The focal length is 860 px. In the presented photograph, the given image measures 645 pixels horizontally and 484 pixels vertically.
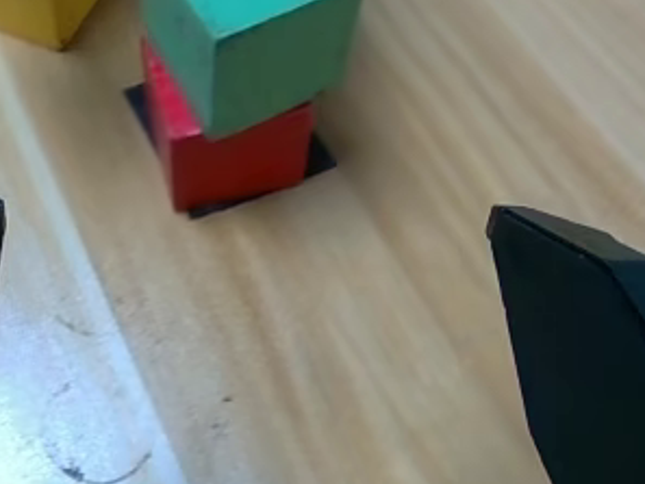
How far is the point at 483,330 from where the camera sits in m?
0.24

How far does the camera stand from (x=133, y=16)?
0.28m

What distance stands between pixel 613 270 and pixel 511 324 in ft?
0.09

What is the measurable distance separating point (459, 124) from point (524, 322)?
0.16 meters

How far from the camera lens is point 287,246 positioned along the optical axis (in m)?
0.25

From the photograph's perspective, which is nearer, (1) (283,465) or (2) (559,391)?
(2) (559,391)

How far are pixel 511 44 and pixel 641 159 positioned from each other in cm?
5.5

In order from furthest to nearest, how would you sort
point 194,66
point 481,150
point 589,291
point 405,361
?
point 481,150
point 405,361
point 194,66
point 589,291

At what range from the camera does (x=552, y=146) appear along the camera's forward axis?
0.28 m

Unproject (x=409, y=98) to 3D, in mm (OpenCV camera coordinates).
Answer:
(27, -46, 279)

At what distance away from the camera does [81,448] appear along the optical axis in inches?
8.35

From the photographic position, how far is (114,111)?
0.26 m

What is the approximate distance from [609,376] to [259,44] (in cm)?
11.7

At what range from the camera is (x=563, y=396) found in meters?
0.11

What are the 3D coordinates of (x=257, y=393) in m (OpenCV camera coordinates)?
(-0.018, 0.039, 0.226)

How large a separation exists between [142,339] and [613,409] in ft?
0.49

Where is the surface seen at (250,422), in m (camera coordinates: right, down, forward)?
(-0.019, 0.046, 0.222)

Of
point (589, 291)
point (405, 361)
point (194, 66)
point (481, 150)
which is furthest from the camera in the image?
point (481, 150)

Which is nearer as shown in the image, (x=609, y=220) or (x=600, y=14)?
(x=609, y=220)

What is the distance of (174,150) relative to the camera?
0.729 ft

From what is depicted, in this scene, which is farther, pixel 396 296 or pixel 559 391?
pixel 396 296

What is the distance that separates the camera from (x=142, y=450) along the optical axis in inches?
8.43

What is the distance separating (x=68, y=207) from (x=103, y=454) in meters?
0.07
